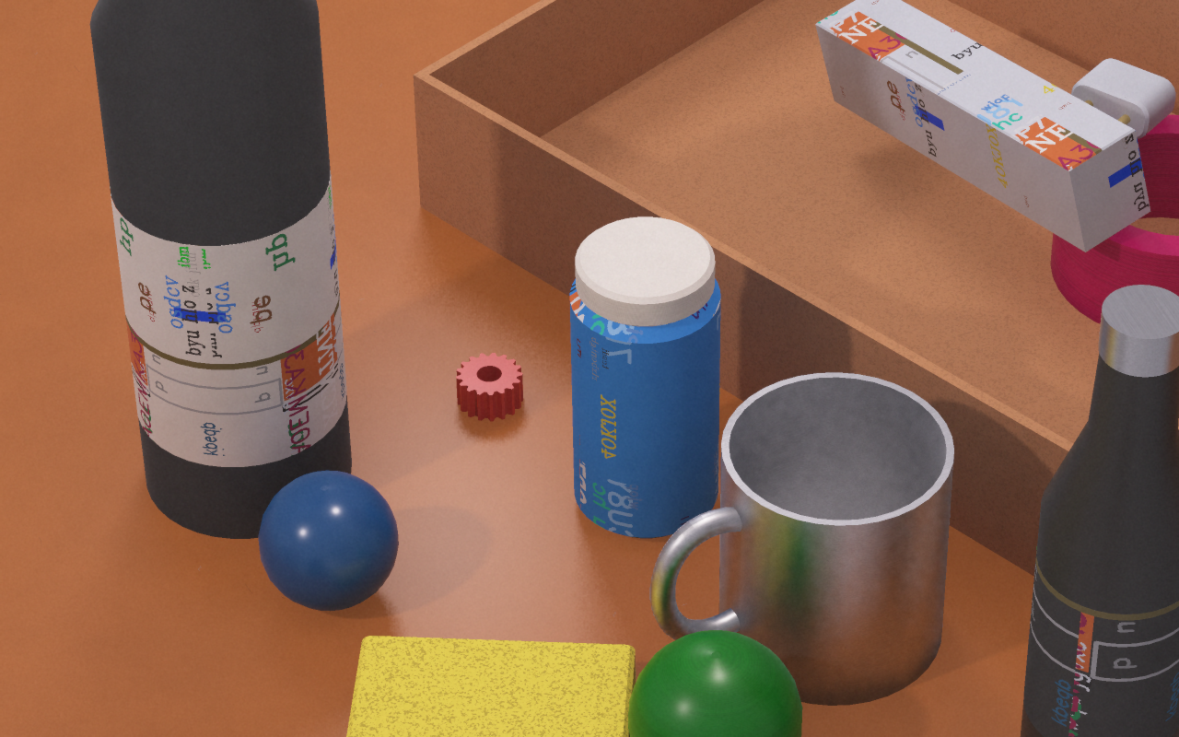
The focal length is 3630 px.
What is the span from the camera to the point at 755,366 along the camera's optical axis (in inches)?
61.44

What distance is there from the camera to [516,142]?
63.35 inches

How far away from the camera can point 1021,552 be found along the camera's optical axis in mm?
1490

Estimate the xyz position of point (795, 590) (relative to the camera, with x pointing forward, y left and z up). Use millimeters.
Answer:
(1401, -79, -85)

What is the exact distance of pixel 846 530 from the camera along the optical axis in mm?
1376

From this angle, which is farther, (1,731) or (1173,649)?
(1,731)

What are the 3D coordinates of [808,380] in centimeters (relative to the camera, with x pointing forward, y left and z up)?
(144.1, -8.7, -0.5)

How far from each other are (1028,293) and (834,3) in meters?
0.244

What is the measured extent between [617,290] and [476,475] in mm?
149

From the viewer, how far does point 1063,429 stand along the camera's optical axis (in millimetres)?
1558

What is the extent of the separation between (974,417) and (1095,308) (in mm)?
161

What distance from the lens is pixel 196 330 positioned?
1445mm

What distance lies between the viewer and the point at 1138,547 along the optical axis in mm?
1291

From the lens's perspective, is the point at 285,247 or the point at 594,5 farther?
the point at 594,5

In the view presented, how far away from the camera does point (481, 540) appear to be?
1.513m

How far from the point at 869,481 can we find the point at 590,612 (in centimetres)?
12.5

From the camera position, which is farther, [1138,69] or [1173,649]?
[1138,69]

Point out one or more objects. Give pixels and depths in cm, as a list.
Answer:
- gear [489,387]: 156.6 cm
- plug [1127,94]: 162.6 cm
